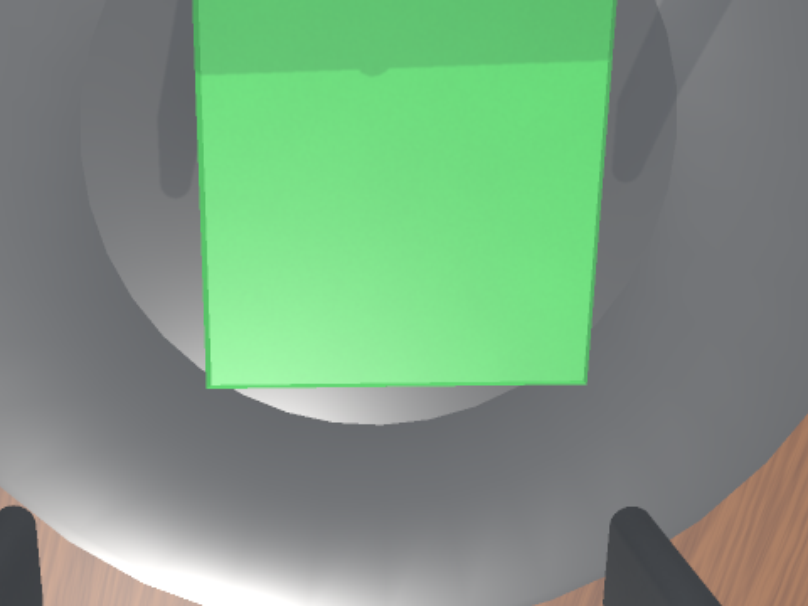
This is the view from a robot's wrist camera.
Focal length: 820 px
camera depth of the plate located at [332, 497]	0.20 metres
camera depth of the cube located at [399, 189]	0.12 metres
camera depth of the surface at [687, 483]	0.19 metres
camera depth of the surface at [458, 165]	0.12 metres
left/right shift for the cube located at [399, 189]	right 0.01 metres
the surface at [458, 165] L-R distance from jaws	right 0.02 metres
